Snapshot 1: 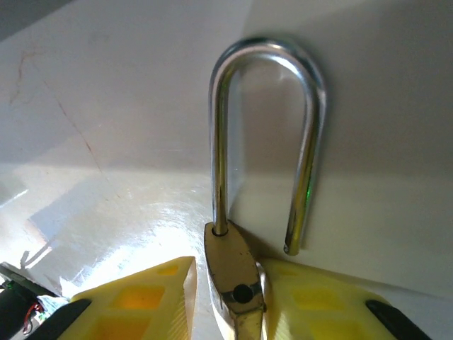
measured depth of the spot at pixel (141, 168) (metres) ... 0.094
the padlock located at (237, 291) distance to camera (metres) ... 0.076
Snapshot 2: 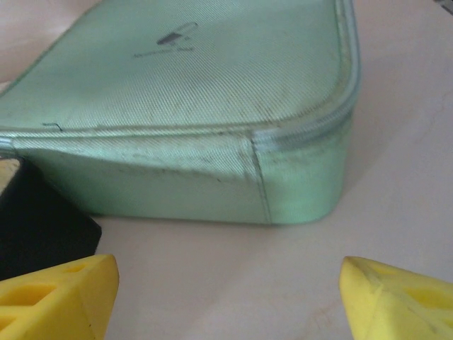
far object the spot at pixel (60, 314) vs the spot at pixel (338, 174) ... spot at pixel (338, 174)
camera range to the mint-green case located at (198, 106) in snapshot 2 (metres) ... 0.146
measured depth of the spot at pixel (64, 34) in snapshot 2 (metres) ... 0.262
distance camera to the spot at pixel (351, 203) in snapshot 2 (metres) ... 0.192
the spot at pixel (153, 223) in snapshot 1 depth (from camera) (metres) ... 0.113
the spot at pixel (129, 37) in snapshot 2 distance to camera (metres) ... 0.233
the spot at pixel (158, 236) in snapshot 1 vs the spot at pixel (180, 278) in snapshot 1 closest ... spot at pixel (180, 278) in snapshot 1
